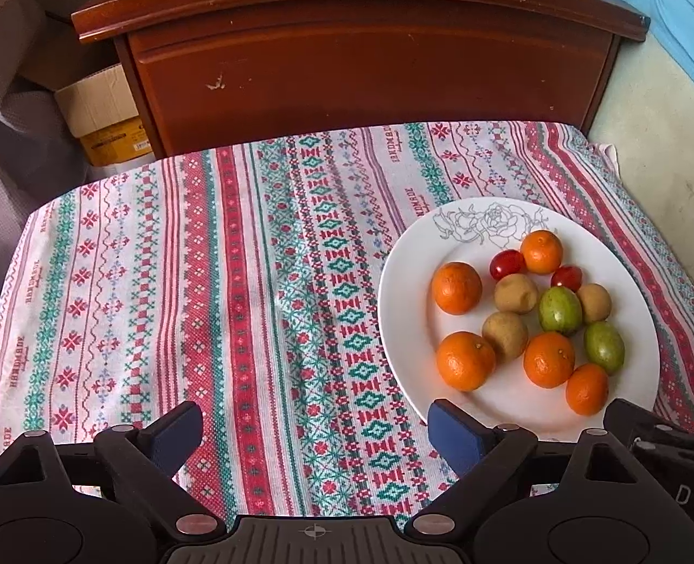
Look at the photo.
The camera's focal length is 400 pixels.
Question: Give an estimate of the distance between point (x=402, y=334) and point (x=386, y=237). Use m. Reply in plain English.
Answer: About 0.081 m.

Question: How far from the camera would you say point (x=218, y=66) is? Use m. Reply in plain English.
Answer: Its depth is about 0.275 m.

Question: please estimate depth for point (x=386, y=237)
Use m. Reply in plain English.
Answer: Estimated at 0.281 m.

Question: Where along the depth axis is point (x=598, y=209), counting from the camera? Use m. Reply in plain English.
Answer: Maybe 0.309 m.

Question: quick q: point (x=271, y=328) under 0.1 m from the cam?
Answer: No

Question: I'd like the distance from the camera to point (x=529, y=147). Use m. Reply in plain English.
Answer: Point (x=529, y=147) sits about 0.352 m away.

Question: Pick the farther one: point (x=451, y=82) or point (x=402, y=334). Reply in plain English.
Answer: point (x=451, y=82)

